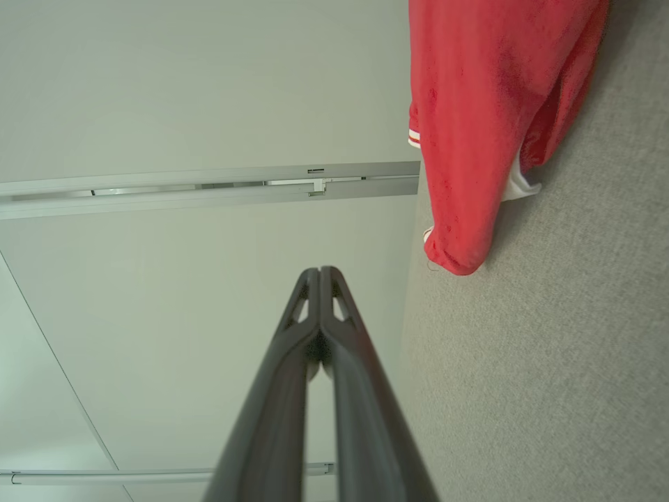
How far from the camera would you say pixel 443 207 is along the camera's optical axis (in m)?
0.214

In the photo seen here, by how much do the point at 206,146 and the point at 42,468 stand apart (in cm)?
133.1

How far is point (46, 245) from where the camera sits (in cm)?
73.4

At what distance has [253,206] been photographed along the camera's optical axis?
74.1 centimetres

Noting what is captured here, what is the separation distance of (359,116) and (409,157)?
0.133 meters

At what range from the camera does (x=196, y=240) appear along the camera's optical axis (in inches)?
30.22

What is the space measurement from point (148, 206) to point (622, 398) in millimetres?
784

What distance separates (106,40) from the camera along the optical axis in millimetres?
561

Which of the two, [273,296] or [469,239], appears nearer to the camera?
[469,239]

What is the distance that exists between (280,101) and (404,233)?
38.8 centimetres

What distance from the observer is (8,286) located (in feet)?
2.515

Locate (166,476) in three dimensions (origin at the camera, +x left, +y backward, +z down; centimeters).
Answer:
(59.1, -115.4, 79.6)

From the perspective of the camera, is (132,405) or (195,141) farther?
(132,405)

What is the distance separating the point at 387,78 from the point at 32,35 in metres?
0.640

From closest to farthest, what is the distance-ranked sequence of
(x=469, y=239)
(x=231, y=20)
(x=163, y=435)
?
1. (x=469, y=239)
2. (x=231, y=20)
3. (x=163, y=435)

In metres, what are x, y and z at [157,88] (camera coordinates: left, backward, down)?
(0.328, -0.609, -0.304)

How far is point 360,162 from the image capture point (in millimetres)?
713

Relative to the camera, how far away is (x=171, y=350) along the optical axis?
91.1 cm

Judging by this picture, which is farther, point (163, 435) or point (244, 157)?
point (163, 435)

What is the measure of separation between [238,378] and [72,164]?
684 mm

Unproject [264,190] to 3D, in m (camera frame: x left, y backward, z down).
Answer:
(0.149, -0.720, -0.128)

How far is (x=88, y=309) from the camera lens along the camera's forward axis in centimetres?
82.5

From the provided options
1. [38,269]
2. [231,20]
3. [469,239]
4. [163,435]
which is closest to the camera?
[469,239]
